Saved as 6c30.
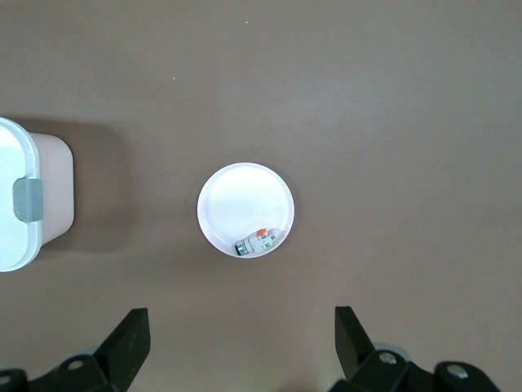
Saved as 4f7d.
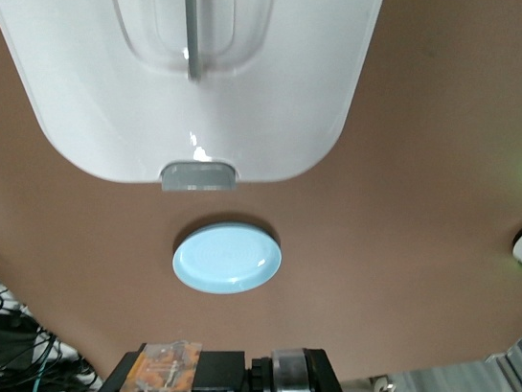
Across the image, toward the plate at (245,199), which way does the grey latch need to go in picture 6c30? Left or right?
right
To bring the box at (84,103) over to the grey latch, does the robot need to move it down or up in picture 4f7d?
down
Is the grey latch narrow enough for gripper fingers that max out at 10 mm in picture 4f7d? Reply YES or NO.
NO.
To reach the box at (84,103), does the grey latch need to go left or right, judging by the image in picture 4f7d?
left
